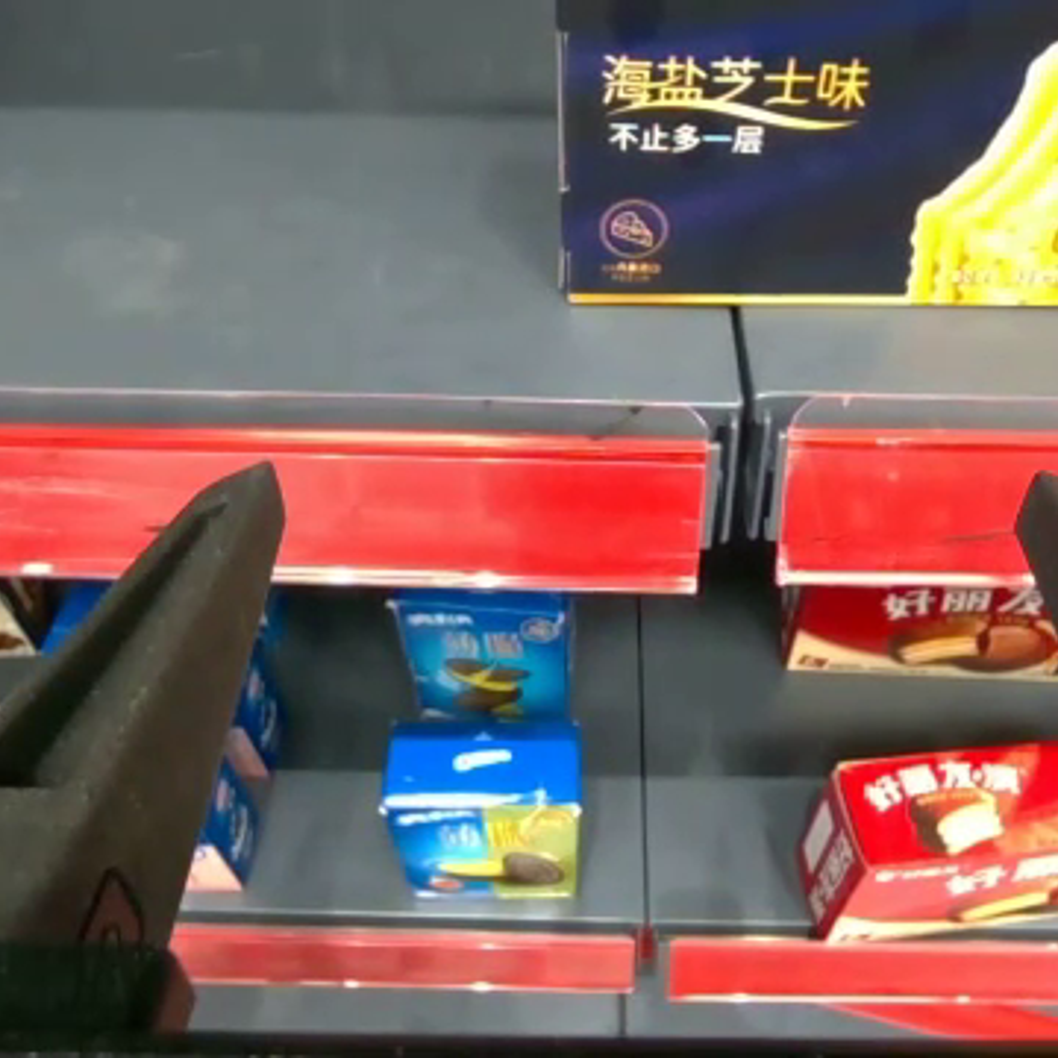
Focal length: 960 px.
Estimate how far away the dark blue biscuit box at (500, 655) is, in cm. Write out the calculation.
Physical size ≈ 9.3 cm
Endpoints: (407, 655), (568, 655)
Size in the image = 568 - 407 = 161 px
Depth = focal length · physical size / size in the image = 960 · 9.3 / 161 = 55.5 cm
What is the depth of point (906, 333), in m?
0.240
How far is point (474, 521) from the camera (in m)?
0.238
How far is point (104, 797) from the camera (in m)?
0.074
